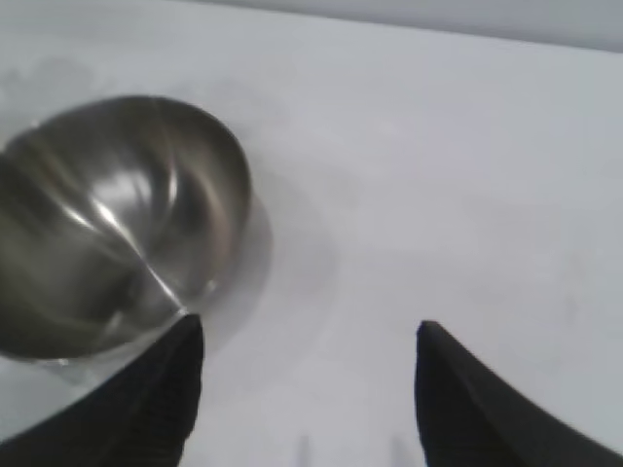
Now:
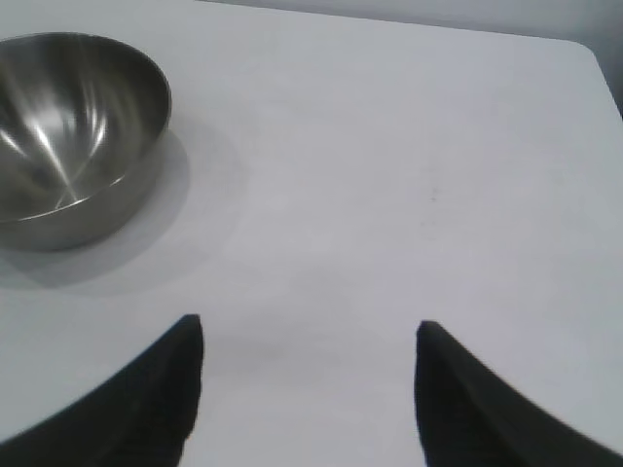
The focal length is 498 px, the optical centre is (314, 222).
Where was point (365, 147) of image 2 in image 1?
[476, 234]
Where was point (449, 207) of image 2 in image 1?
[579, 334]
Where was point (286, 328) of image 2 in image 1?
out of view
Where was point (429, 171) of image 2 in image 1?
[557, 276]
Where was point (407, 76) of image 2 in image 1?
[539, 129]
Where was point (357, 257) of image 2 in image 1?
hidden
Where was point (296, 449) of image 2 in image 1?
out of view
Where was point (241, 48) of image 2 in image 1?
[341, 86]
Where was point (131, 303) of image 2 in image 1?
hidden
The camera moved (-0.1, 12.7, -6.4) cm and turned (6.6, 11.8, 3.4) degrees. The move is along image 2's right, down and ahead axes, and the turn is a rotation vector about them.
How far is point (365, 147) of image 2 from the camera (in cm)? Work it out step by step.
Match in image 1: (476, 234)
Lens distortion: small
Without the rotation = (476, 234) rotated by (-6.6, -11.8, -3.4) degrees = (371, 284)
Disparity in y = 284 − 147 = 137 px
Pixels from centre = 284 − 222 = 62 px
Depth = (focal length × move down − pixels from centre × move ahead) / disparity = (498 × 12.7 − 62 × (-6.4)) / 137 = (6324.6 − (-396.8)) / 137 = 6721.4 / 137 = 49.1 cm
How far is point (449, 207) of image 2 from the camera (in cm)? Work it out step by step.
Match in image 1: (579, 334)
Lens distortion: small
Without the rotation = (579, 334) rotated by (-6.6, -11.8, -3.4) degrees = (472, 372)
Disparity in y = 372 − 207 = 165 px
Pixels from centre = 372 − 222 = 150 px
Depth = (focal length × move down − pixels from centre × move ahead) / disparity = (498 × 12.7 − 150 × (-6.4)) / 165 = (6324.6 − (-960)) / 165 = 7284.6 / 165 = 44.1 cm
